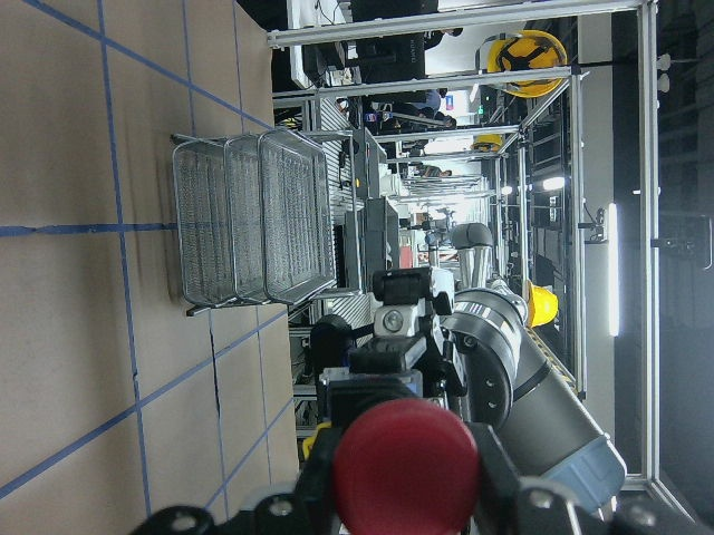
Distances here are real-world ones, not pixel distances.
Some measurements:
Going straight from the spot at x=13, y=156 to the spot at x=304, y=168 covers 50.5 cm.
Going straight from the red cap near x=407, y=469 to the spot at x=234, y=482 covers 93.7 cm.
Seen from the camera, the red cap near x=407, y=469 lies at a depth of 12.2 cm.
